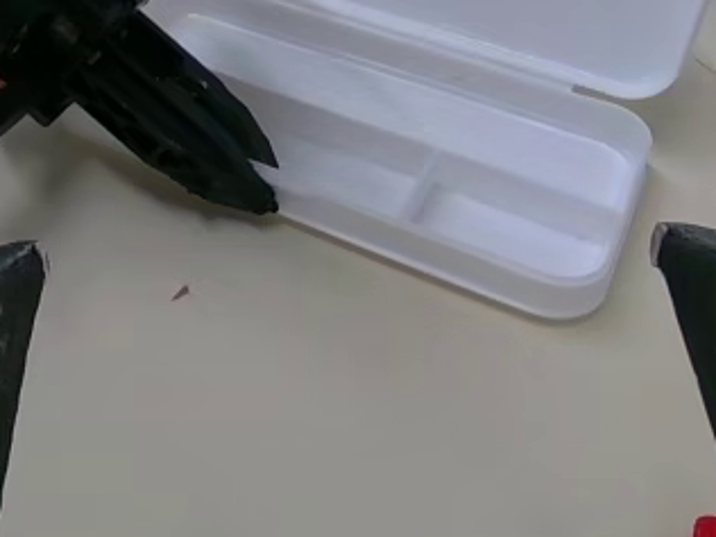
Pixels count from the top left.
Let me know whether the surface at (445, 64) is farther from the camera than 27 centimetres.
yes

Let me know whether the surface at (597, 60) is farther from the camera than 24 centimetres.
yes

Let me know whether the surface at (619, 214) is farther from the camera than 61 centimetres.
no

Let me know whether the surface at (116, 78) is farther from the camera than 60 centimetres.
no

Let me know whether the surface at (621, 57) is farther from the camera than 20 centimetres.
yes

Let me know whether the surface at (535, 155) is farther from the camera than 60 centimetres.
no

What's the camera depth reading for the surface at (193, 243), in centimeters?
28.4

